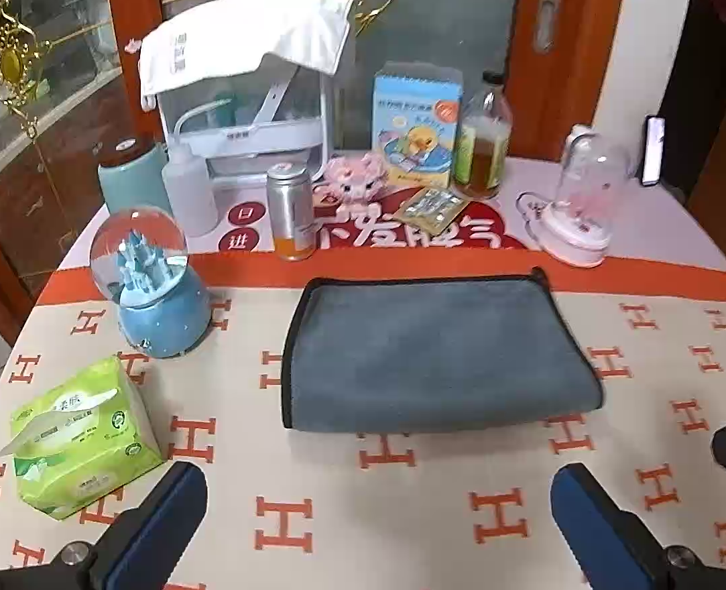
Prompt: Distance of the point at (504, 344) from the lens in centimetres? Digits only.
Response: 39.0

Prompt: Nearer to camera: the point at (186, 105), or the point at (384, 568)?
Response: point at (384, 568)

Prompt: Tell me the distance from the viewpoint to the point at (271, 16). Measure in centimetres. Digits only.
Response: 44.0

Prompt: Is the point at (352, 163) at a shallower depth than the point at (396, 573)? Write 1 for yes and 0 for no.
Response: 0

